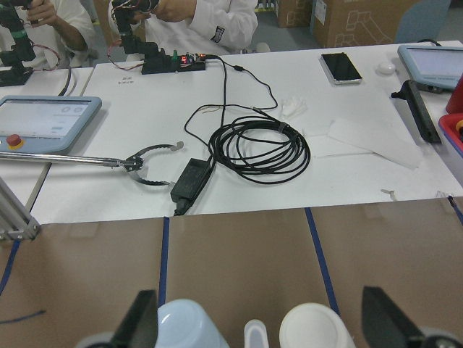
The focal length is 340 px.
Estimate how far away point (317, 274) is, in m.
0.487
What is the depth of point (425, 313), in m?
0.442
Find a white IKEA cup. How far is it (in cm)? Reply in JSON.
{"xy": [312, 325], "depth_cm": 29.6}
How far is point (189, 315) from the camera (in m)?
0.304
